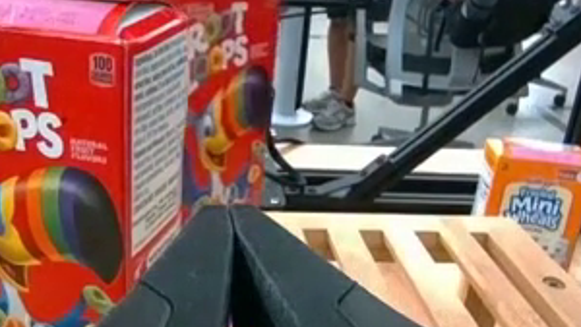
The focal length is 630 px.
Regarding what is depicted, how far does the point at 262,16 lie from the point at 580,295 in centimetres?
17.6

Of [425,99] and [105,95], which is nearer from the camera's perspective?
[105,95]

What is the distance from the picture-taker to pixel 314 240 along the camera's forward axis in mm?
309

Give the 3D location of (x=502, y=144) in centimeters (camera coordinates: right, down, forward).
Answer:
(17.1, -1.7, 55.7)

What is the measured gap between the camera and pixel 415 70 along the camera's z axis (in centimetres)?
236.8

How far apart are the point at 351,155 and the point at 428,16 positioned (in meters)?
1.65

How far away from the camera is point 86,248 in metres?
0.16

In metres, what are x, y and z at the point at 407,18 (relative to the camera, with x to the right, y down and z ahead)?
(0.405, -0.520, 2.312)

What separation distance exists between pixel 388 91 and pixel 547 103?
63.15 inches

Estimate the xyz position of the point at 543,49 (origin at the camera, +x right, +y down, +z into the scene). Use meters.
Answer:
(0.229, -0.107, 0.622)

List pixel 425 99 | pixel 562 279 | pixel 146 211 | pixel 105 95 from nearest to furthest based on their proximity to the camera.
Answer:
1. pixel 105 95
2. pixel 146 211
3. pixel 562 279
4. pixel 425 99

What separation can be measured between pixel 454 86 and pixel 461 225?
211.0 cm

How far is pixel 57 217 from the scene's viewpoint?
0.524 ft

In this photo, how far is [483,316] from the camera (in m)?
0.28

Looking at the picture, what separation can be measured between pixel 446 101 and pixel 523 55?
5.943 ft

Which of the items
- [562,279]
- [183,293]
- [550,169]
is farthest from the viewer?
[550,169]

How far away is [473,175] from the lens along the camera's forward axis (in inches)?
29.39

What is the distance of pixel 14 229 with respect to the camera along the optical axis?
0.538 feet

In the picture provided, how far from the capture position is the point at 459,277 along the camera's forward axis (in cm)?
29.1

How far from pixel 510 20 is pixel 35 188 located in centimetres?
217.6

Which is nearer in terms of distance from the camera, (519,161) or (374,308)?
(374,308)

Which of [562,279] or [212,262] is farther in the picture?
[562,279]

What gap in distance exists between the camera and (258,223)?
9.8cm
